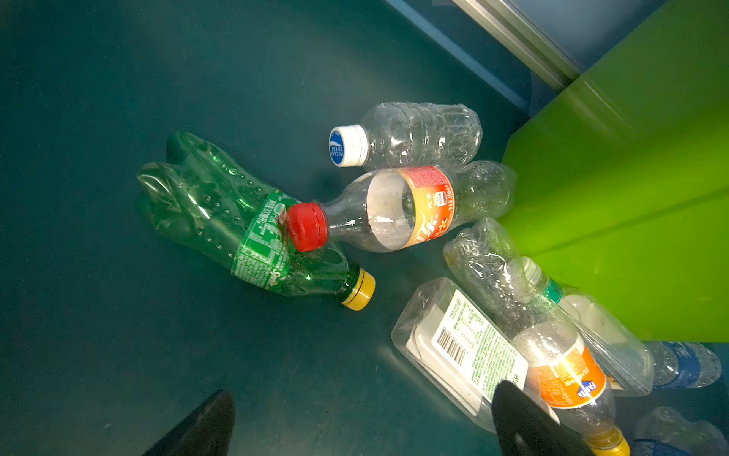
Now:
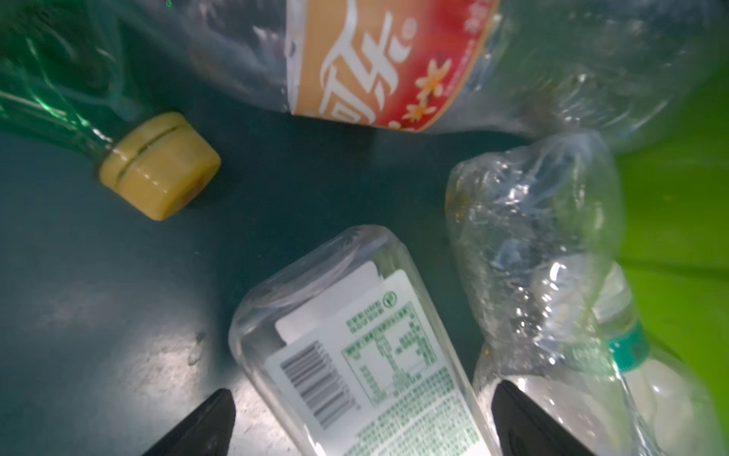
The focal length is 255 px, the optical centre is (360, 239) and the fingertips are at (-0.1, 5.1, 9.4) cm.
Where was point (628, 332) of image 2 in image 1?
[548, 284]
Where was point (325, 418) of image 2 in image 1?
[458, 361]
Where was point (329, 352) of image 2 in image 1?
[449, 330]
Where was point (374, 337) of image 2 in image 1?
[460, 319]
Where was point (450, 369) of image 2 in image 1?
[490, 324]
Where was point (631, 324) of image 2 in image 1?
[548, 280]
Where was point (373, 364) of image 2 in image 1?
[464, 331]
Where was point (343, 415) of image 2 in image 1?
[464, 357]
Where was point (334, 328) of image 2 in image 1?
[447, 319]
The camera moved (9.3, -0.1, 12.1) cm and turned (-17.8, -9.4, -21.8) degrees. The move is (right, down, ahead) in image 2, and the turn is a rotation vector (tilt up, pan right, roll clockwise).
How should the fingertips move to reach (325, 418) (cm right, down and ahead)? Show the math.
Same point in image 1: (458, 361)
Lens distortion: small
With the camera's turn undone = (458, 361) rotated by (17.8, 9.4, 21.8) degrees = (457, 312)
Shift in x = 457 - 325 = 132 px
Pixels from centre = 457 - 360 = 97 px
Depth = (focal length * move right - pixels from centre * move ahead) / shift = (255 * 9.3 - 97 * 12.1) / 132 = (2371.5 - 1173.7) / 132 = 1197.8 / 132 = 9.1 cm
Right of the camera ~ -1.3 cm
Down from the camera ~ 6.0 cm
From the fingertips = (right, down, depth) - fingertips = (-1.3, 6.0, 9.1) - (-0.1, 5.1, 9.4) = (-1.2, 0.9, -0.3) cm
Is that point where the fingertips would close? yes
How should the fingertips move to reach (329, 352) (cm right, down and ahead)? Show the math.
Same point in image 1: (449, 330)
Lens distortion: small
With the camera's turn undone = (449, 330) rotated by (17.8, 9.4, 21.8) degrees = (463, 285)
Shift in x = 463 - 329 = 134 px
Pixels from centre = 463 - 360 = 103 px
Depth = (focal length * move right - pixels from centre * move ahead) / shift = (255 * 9.3 - 103 * 12.1) / 134 = (2371.5 - 1246.3) / 134 = 1125.2 / 134 = 8.4 cm
Right of the camera ~ -1.0 cm
Down from the camera ~ 3.5 cm
From the fingertips = (right, down, depth) - fingertips = (-1.0, 3.5, 8.4) - (-0.1, 5.1, 9.4) = (-0.9, -1.6, -1.0) cm
Is that point where the fingertips would close? no
